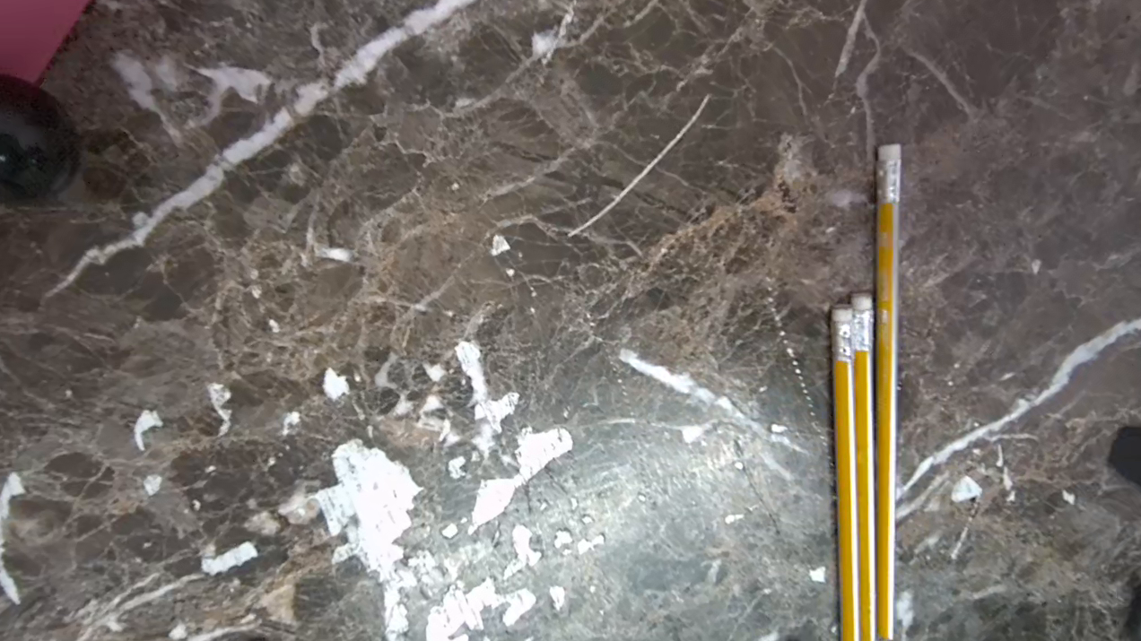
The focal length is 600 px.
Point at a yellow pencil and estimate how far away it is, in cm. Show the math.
Location: (892, 151)
Endpoints: (883, 636), (889, 144)
Size in the image = sqrt((889 - 883)^2 + (636 - 144)^2) = 492 px
True size ≈ 19.2 cm
Distance = focal length * true size / size in the image = 600 * 19.2 / 492 = 23.4 cm
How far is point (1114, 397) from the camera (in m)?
0.260
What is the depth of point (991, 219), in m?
0.237
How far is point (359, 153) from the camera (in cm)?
19.6
